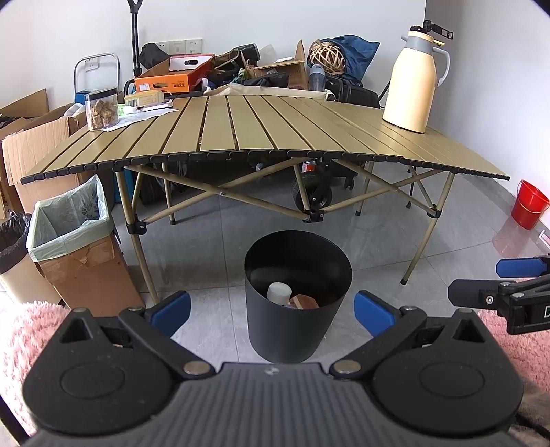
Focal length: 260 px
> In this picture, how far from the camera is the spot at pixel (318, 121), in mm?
approx. 557 mm
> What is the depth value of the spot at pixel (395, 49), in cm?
approx. 119.6 cm
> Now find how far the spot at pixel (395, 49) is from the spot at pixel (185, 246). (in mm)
approx. 1662 mm
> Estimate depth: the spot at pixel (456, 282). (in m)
approx. 0.141 m
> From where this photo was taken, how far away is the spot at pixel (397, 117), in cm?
approx. 63.8 cm
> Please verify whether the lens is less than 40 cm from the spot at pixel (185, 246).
no
